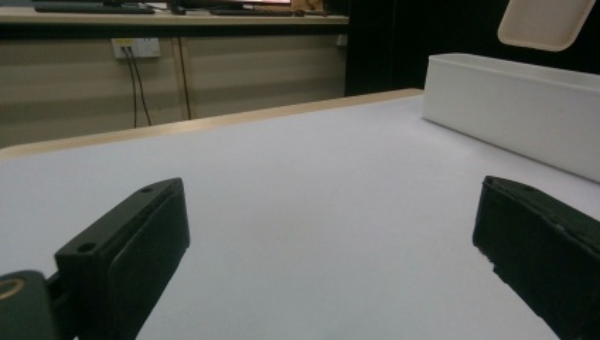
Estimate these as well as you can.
**Give me the depth of the spot at (195, 81). Round it. Say it as you would aloud.**
One hundred forty-five centimetres

**What's the as-the-crow-flies distance from the spot at (515, 326) to the spot at (195, 81)? Round it. Say it as you would aloud.**
One hundred fifty centimetres

**what depth is the spot at (491, 322) at
Round it. Say it as you would aloud.**
Eighteen centimetres

**Judge whether the spot at (521, 237) lies more than 9 centimetres away from the camera. Reply YES or NO.**
NO

**By what amount is the spot at (515, 326) deeper than the spot at (111, 285)? Round it. Say it as you would aloud.**
Twelve centimetres

**Could you work out the distance between the spot at (521, 237) and the spot at (454, 173)? Round it. Say it as you would aloud.**
Thirty-one centimetres

**Work out how far the spot at (454, 173) is from the camera's viewpoint. Round it. Say it as you would aloud.**
Thirty-five centimetres

